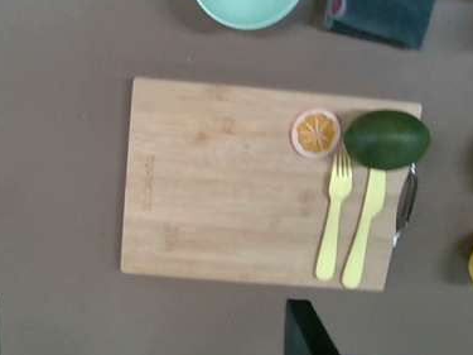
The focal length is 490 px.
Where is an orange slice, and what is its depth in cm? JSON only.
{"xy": [317, 128], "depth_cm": 55.1}
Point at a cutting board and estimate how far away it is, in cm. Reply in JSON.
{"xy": [227, 206], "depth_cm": 57.6}
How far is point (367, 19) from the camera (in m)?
0.506
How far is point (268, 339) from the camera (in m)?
0.631
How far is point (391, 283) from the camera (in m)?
0.615
